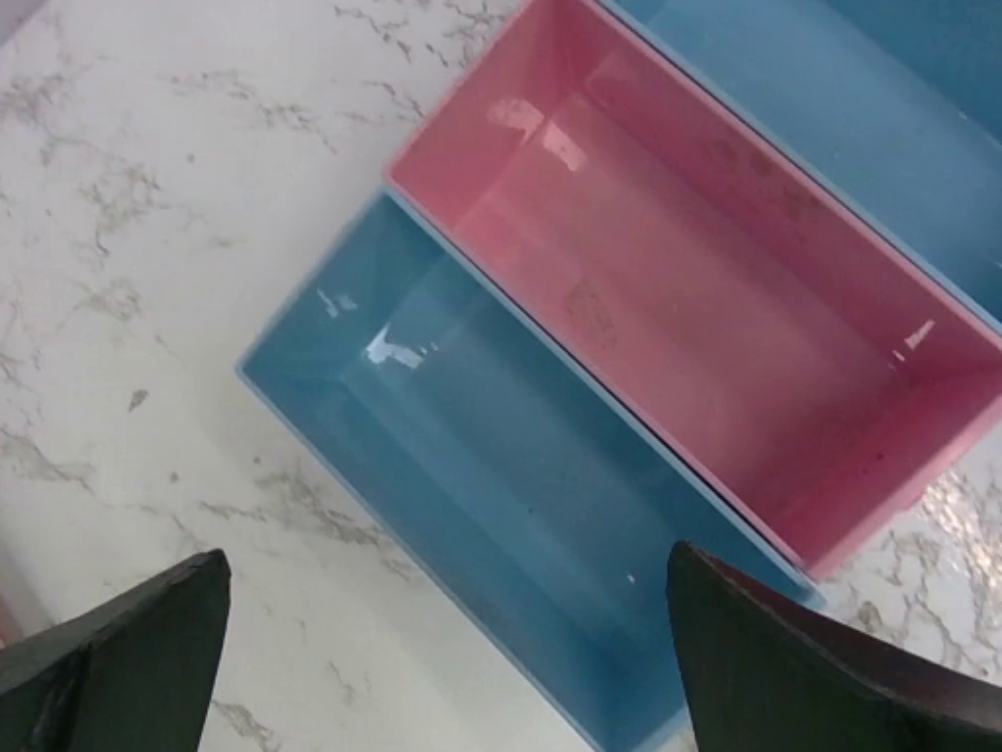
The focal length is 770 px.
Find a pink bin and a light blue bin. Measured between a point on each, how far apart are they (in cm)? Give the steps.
Pink bin: pixel (819, 378), depth ≈ 26.0 cm
Light blue bin: pixel (541, 508), depth ≈ 28.6 cm
Offset in the image plane ≈ 10.2 cm
Depth offset = 28.6 - 26.0 = 2.6 cm
Straight-line distance = √(offset in the image plane² + depth offset²) = √(10.2² + 2.6²) = 10.5 cm
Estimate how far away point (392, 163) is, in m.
0.224
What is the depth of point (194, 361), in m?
0.322
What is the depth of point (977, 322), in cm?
18.7
